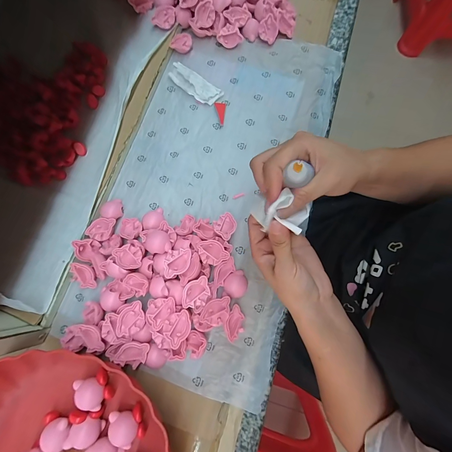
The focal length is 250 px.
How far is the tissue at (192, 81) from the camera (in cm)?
35.8
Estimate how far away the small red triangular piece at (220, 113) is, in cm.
35.4
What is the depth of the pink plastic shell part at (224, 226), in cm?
31.2
